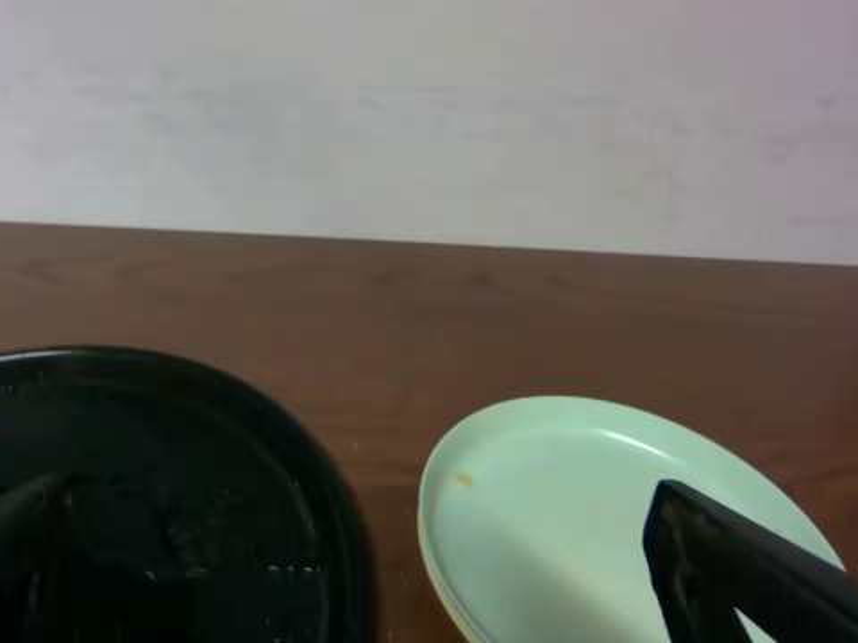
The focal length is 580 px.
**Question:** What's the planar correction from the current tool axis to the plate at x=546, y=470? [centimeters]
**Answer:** 10.7 centimeters to the right and 14.0 centimeters down

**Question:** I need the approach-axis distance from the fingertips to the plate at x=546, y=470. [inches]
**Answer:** 7.4 inches

